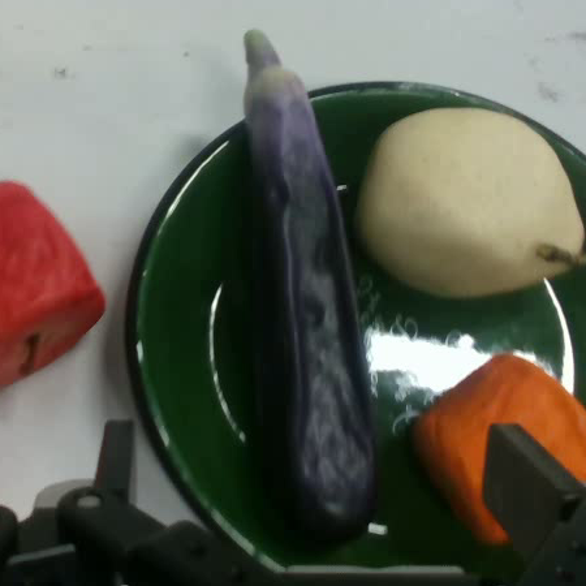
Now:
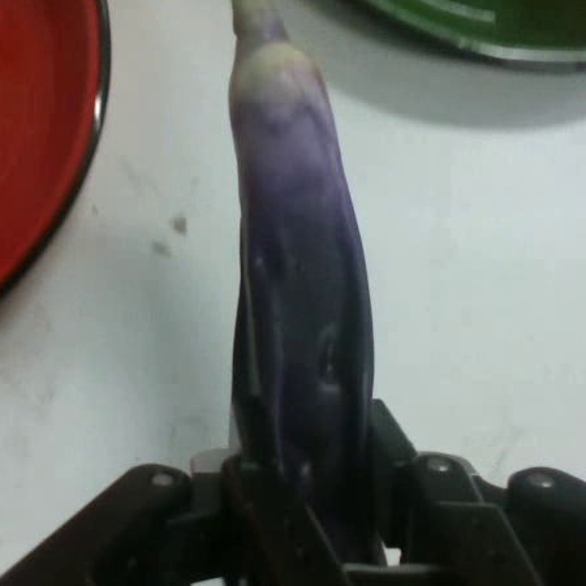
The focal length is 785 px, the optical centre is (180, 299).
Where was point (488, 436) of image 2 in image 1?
out of view
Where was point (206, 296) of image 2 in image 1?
out of view
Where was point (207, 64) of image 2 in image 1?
hidden
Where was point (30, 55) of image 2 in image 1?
out of view
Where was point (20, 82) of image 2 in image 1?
out of view
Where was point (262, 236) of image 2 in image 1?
moved
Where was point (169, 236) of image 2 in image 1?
out of view
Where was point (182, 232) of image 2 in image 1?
out of view
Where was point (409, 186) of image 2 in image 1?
out of view
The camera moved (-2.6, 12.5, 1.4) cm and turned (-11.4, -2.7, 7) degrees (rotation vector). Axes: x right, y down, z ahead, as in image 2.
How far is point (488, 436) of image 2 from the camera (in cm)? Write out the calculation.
In image 1: out of view, so can't triangulate
Depth by eye ≈ 28.1 cm
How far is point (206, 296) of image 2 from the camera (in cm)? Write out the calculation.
In image 1: out of view, so can't triangulate
Depth by eye ≈ 29.5 cm
